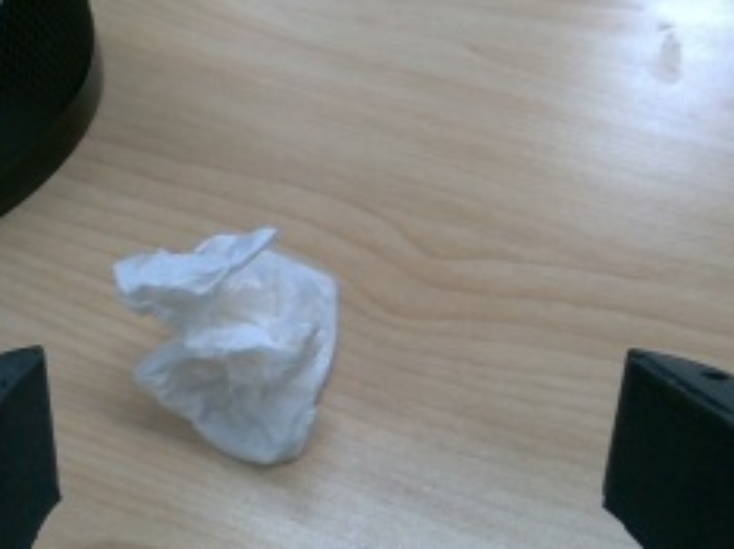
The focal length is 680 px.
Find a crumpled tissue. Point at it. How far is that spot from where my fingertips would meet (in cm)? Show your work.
Where the fingertips would meet: pixel (322, 384), depth ~ 11.2 cm
Crumpled tissue: pixel (236, 346), depth ~ 15.1 cm
Forward = object depth - fingertip depth = 15.1 - 11.2 = 3.9 cm
Right of the fingertips ~ -1.6 cm
Down from the fingertips ~ -0.6 cm
Straight-line distance = sqrt(forward**2 + right**2 + down**2) = sqrt(3.9**2 + (-1.6)**2 + (-0.6)**2) = 4.3 cm
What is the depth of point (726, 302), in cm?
18.7
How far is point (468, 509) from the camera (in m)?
0.16
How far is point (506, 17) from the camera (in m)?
0.27
